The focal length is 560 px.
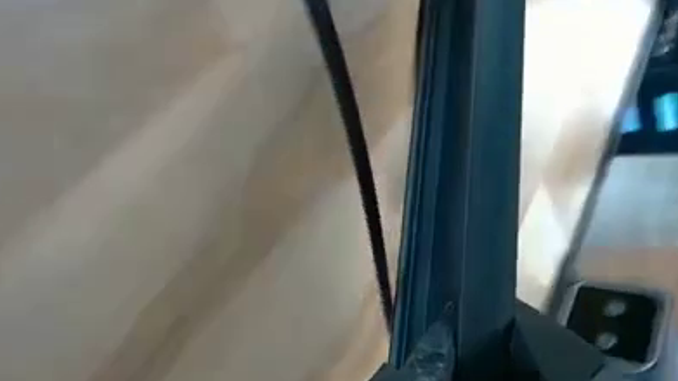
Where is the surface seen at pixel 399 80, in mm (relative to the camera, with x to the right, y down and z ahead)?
(19, -33, 168)

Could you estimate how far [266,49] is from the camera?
0.13m

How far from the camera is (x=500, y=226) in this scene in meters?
0.09

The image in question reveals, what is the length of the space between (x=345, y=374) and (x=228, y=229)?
0.187 feet

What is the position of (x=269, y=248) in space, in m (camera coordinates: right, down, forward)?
(-0.015, 0.014, 0.133)

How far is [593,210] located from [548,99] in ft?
0.31

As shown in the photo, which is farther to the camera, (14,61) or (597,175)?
(597,175)

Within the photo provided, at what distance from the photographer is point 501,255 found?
0.09 metres

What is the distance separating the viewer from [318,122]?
0.14m

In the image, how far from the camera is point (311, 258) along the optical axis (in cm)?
14.3

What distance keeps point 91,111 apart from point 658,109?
0.63m

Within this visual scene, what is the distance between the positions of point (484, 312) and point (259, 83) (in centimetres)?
7.5

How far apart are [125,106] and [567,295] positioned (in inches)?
8.41

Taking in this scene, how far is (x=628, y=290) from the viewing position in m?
0.24

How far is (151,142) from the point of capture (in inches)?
4.39

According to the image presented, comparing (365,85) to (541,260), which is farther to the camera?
(541,260)

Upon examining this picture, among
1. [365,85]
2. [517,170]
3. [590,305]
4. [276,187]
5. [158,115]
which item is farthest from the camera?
[590,305]

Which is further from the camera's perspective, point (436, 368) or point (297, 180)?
point (297, 180)

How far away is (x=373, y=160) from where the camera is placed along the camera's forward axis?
0.16m

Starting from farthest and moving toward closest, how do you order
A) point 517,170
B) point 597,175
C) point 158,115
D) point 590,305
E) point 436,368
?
point 597,175 > point 590,305 > point 158,115 > point 517,170 > point 436,368

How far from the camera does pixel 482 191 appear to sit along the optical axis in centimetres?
8.7

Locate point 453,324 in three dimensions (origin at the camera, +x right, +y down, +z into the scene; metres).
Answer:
(0.017, 0.020, 0.082)
